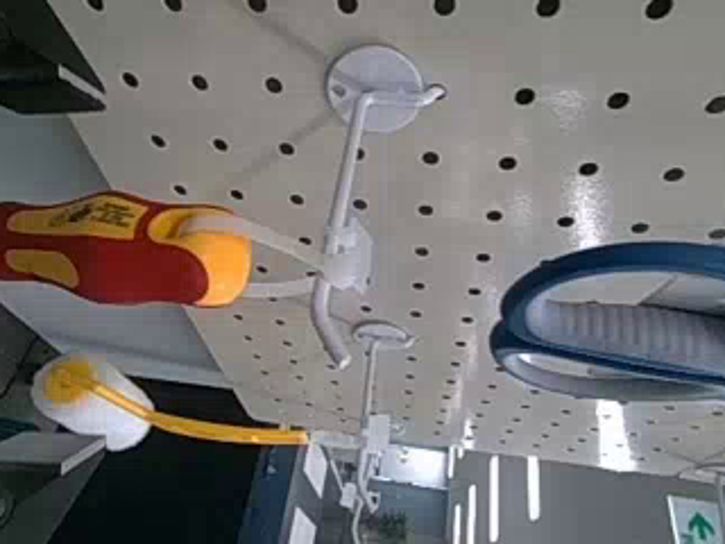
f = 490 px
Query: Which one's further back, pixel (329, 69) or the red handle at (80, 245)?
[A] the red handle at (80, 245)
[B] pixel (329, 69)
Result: [B] pixel (329, 69)
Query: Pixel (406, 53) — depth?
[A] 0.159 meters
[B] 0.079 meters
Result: [A] 0.159 meters
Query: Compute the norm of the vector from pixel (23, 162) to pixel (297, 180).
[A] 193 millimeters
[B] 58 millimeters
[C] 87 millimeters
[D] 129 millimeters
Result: [A] 193 millimeters
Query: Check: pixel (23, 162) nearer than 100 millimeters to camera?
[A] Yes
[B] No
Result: [B] No
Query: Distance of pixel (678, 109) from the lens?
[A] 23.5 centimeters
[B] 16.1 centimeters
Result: [B] 16.1 centimeters
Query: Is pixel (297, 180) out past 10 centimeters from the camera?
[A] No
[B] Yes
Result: [B] Yes
